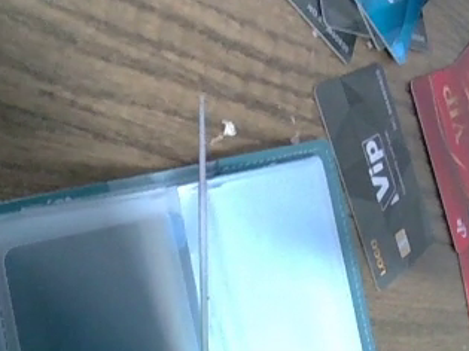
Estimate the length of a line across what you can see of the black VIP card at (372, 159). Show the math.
True span ≈ 8.5 cm
Opposite edges: (346, 75), (407, 267)
Span in the image = √((407 - 346)² + (267 - 75)²) = 201 px
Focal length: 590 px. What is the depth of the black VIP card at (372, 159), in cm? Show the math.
Depth = focal length × true span / span in the image = 590 × 8.5 / 201 = 25.0 cm
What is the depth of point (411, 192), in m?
0.259
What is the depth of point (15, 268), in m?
0.115
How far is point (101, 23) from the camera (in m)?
0.160
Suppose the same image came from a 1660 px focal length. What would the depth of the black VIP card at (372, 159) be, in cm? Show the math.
Depth = focal length × true span / span in the image = 1660 × 8.5 / 201 = 70.2 cm
